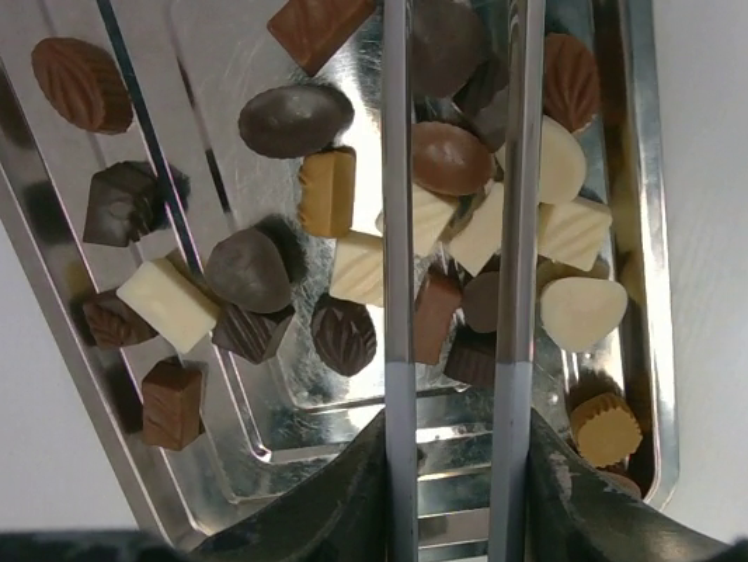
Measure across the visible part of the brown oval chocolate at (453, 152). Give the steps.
True span ~ 2.5 cm
Edges: (453, 125), (453, 195)
Apparent span = 195 - 125 = 70 px
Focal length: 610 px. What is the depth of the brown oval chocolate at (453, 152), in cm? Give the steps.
Distance from the camera = focal length * true span / apparent span = 610 * 2.5 / 70 = 21.8 cm
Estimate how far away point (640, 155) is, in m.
0.227
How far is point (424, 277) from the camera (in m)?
0.241
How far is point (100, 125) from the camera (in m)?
0.220
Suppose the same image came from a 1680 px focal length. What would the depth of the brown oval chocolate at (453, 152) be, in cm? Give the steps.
Distance from the camera = focal length * true span / apparent span = 1680 * 2.5 / 70 = 60.0 cm
